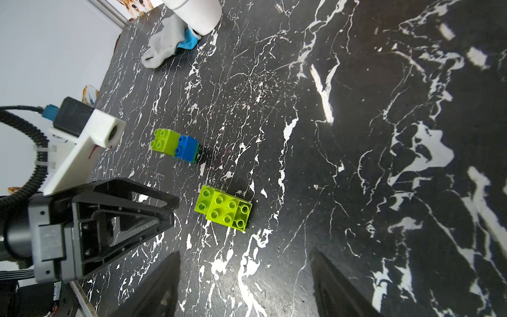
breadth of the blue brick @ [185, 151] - 3 cm
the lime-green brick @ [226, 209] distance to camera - 20 cm
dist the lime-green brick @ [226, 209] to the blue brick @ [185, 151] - 11 cm
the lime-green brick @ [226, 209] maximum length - 6 cm
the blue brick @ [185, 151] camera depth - 26 cm
